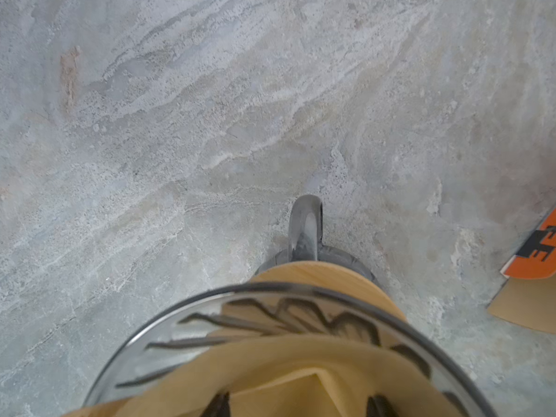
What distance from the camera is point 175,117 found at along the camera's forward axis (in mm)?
273

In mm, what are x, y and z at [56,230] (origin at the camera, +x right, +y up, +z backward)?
(-193, -19, -289)

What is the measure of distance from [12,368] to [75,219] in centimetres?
14.1

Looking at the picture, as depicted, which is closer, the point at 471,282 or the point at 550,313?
the point at 550,313

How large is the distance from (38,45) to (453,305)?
1.323 feet

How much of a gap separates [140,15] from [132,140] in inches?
3.87

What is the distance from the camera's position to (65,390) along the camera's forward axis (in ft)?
0.908

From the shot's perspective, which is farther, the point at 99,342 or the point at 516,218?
the point at 99,342

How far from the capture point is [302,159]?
24.9 centimetres

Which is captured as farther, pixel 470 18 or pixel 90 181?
pixel 90 181

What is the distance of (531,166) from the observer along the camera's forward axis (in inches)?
8.44

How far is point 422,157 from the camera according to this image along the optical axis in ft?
0.755

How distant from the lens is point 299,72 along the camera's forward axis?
0.834ft

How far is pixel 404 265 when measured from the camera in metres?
0.227

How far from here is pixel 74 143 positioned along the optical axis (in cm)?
29.1

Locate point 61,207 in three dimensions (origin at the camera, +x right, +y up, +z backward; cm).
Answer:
(-18.8, -0.1, -28.9)

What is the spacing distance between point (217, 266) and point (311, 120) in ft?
0.433
